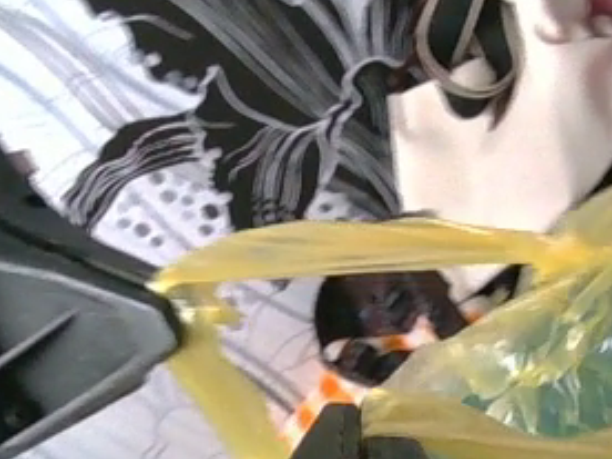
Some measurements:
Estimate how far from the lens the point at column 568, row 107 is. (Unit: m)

0.60

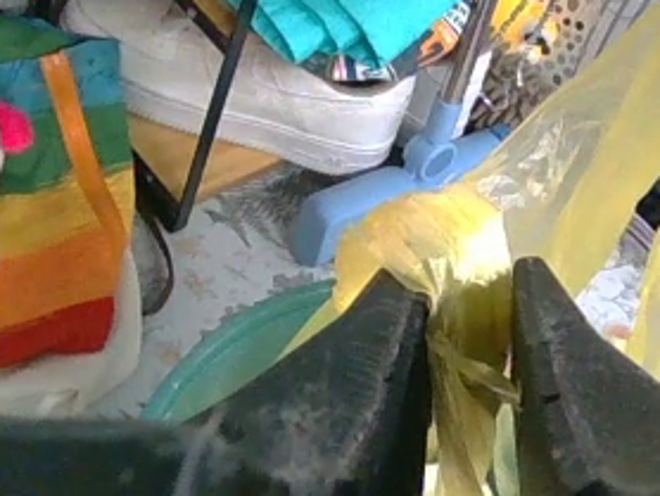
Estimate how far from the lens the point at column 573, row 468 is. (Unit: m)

0.07

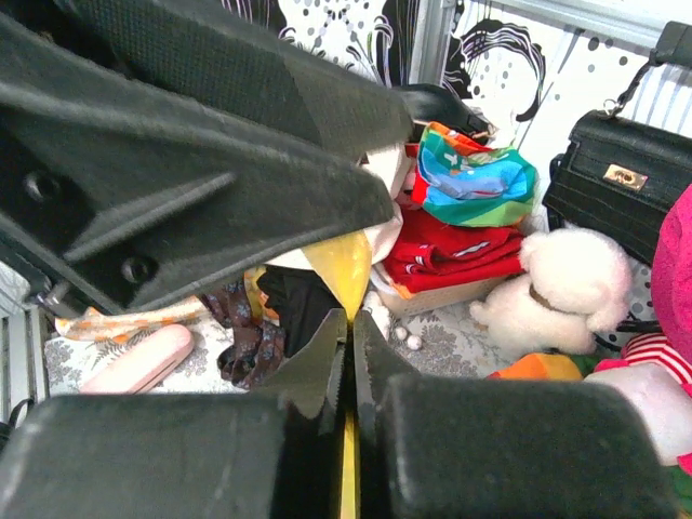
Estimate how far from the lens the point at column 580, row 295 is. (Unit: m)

0.50

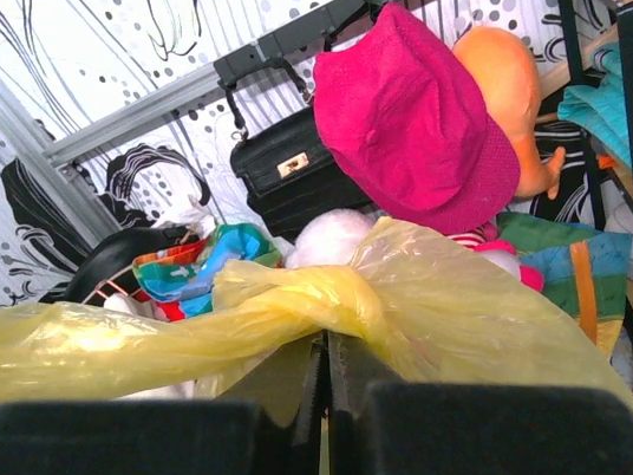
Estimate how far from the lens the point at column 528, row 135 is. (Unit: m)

0.49

